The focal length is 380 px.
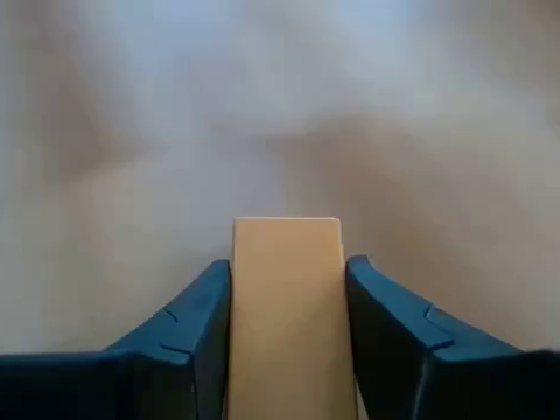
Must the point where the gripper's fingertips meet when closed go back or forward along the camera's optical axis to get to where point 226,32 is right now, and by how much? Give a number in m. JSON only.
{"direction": "forward", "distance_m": 0.021}

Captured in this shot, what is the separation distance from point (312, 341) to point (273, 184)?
0.043 meters

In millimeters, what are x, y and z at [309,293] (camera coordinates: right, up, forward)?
(7, -21, 96)

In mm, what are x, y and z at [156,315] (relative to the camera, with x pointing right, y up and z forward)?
(-24, -20, 71)

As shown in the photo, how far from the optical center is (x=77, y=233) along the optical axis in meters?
0.094

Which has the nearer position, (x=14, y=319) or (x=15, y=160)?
(x=14, y=319)

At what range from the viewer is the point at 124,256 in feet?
0.320

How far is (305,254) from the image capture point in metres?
0.099

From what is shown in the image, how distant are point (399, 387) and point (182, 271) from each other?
2.09 inches

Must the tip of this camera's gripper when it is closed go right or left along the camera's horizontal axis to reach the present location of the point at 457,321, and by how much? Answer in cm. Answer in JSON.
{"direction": "right", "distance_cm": 2.9}

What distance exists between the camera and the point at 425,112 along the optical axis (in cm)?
11.8

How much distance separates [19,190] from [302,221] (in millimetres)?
78

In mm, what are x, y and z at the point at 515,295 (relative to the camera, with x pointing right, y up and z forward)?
(58, -21, 97)

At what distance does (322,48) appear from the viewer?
0.127 m

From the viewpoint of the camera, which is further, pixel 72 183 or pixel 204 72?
pixel 204 72

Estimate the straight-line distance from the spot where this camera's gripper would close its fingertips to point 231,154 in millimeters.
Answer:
39

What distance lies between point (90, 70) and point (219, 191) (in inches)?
2.56

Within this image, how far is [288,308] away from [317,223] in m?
0.023

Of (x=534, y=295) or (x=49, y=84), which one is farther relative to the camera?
(x=49, y=84)

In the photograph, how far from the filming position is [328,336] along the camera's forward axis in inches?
3.65

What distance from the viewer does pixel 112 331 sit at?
0.279 feet

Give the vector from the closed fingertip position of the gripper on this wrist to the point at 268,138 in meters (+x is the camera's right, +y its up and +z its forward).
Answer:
(-0.006, 0.040, 0.003)

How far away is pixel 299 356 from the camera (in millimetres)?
90

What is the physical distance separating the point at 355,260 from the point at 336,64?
6.5cm

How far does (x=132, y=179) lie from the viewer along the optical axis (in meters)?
0.105
